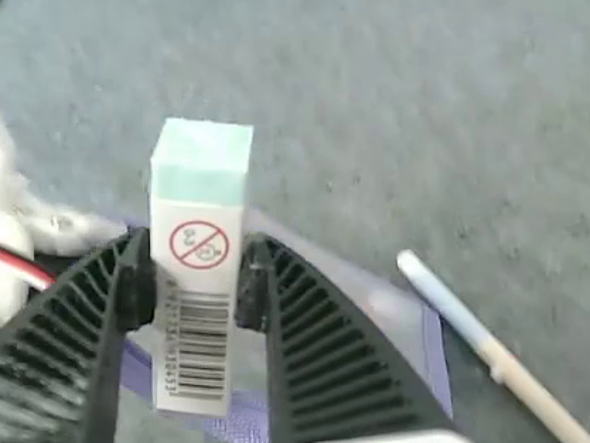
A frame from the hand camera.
front-most of the pen at (502, 365), the white eraser block at (197, 296) ... the white eraser block
sensor-to-pouch at (403, 316) distance ... 14 in
